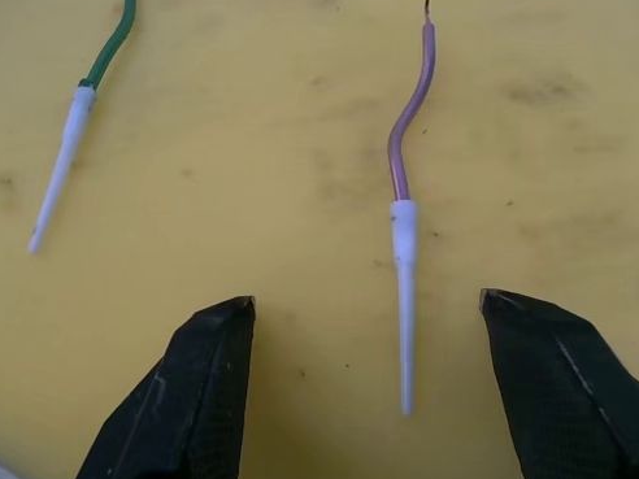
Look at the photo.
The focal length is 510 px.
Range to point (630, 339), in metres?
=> Approximately 0.10m.
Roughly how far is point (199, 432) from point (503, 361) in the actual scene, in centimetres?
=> That's roughly 6cm.
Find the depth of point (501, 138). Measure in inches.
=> Approximately 5in.
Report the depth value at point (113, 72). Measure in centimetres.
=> 14cm or so.
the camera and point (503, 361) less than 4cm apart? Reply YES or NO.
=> NO.
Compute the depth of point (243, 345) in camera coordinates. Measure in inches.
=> The camera is 4in from point (243, 345).
